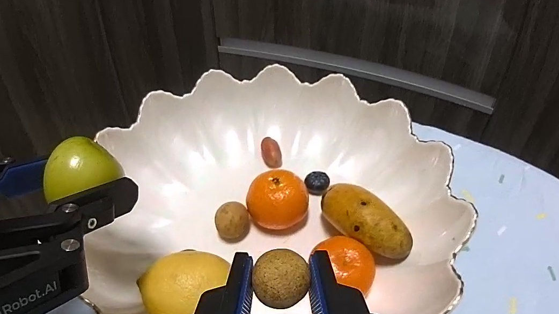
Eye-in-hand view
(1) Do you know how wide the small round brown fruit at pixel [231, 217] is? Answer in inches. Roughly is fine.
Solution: about 1 in
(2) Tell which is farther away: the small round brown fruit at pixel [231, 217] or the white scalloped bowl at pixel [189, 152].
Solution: the white scalloped bowl
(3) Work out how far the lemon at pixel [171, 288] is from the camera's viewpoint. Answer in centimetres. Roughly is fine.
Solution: about 17 cm
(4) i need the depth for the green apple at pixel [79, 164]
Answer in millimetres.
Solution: about 141 mm
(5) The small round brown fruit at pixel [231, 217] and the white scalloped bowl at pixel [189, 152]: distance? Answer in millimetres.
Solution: about 95 mm
